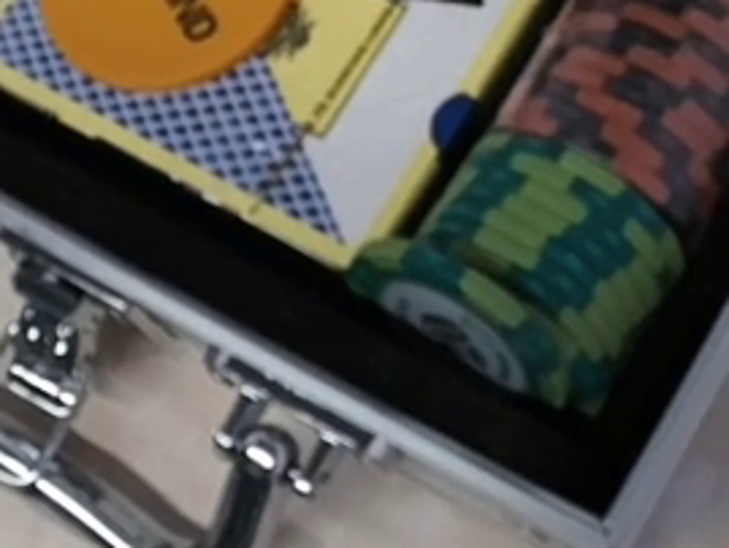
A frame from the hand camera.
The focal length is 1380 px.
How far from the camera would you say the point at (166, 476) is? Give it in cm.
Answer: Close to 24.4 centimetres.
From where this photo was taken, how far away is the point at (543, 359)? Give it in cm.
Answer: Estimated at 20.1 centimetres.
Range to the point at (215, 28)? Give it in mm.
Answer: The camera is 241 millimetres from the point at (215, 28).
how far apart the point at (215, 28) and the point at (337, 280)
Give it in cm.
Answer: Looks like 5.1 centimetres.
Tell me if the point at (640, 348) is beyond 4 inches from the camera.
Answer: Yes.
